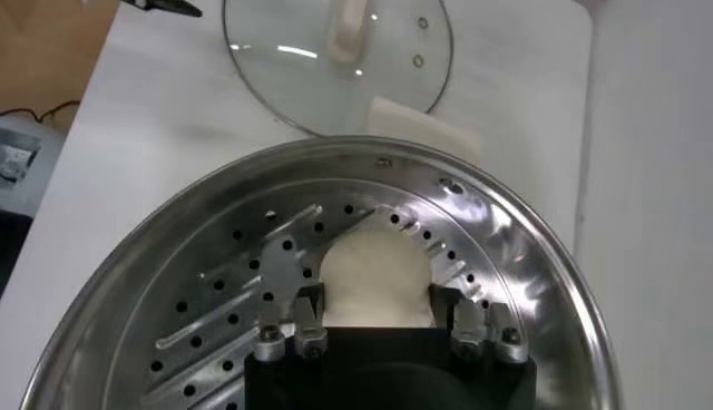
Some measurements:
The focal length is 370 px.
What's the z-distance of the surface at (1, 136) from the camera? [centimetres] Return JSON.
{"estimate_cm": 81.6}

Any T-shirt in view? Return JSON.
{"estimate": false}

Of the steamed baozi seen at (375, 279) and the surface at (274, 113), which has the smaller depth? Return JSON.
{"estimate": "steamed baozi seen at (375, 279)"}

